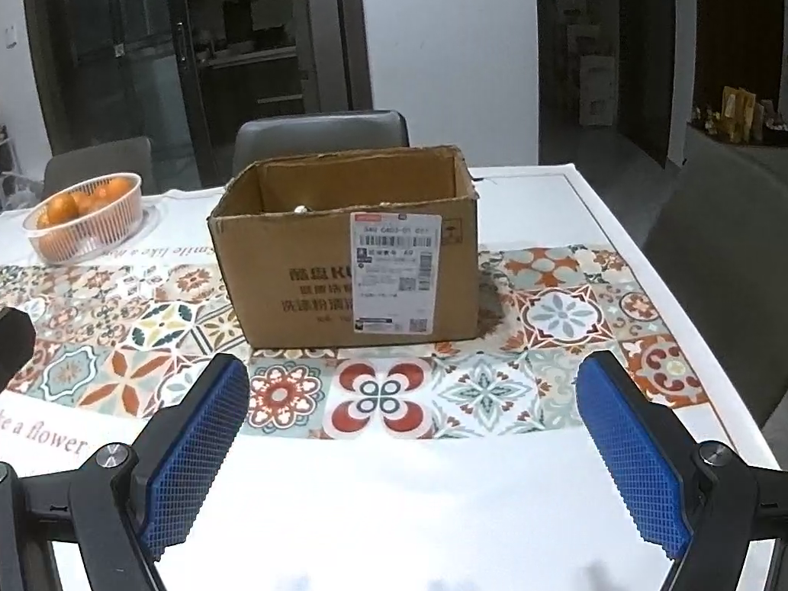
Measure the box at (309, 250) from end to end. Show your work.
Actual size ~ 22.7 cm
Edge pixels: (217, 255), (476, 242)
Size in pixels = sqrt((476 - 217)**2 + (255 - 242)**2) = 259 px
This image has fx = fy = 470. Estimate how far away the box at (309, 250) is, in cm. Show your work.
Depth = focal length * actual size / size in pixels = 470 * 22.7 / 259 = 41.2 cm
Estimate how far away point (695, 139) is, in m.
2.169
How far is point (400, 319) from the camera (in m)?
0.427
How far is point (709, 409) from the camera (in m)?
0.320
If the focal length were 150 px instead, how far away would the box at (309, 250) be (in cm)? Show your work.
Depth = focal length * actual size / size in pixels = 150 * 22.7 / 259 = 13.1 cm
